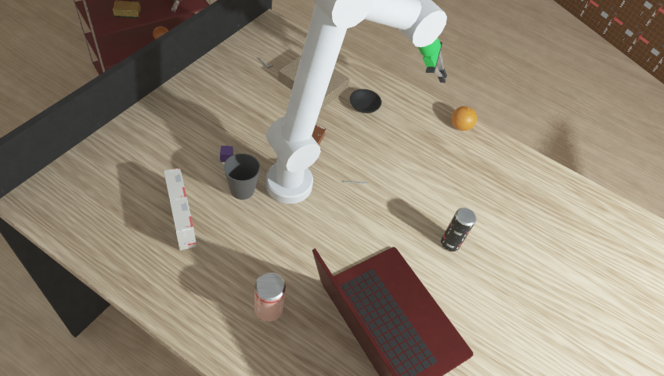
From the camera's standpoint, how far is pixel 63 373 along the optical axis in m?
1.899

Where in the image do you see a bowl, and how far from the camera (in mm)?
(365, 101), 1689 mm

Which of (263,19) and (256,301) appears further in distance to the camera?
(263,19)

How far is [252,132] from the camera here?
5.111 feet

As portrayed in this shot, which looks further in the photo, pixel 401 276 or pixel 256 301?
pixel 401 276

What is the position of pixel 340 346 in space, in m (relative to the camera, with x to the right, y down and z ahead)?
(0.019, 0.358, 1.208)

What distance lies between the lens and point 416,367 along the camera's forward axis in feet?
3.894

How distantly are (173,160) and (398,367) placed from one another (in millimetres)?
800

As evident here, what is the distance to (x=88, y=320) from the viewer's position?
1993 mm

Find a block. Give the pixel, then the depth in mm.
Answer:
(225,153), 1459 mm

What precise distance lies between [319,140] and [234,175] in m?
0.271

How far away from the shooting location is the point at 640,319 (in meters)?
1.346

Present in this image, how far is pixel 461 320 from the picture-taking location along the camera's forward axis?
50.50 inches

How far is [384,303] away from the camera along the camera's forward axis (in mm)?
1270

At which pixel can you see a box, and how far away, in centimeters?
(180, 209), 127.1 centimeters

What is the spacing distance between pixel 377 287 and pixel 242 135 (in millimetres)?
594

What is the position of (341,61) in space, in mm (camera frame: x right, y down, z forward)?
(33, -425, 1796)

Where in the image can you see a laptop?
[395, 316]

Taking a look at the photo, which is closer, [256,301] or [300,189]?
[256,301]

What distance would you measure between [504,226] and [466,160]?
238 mm

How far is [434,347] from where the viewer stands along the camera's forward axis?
1.221 m
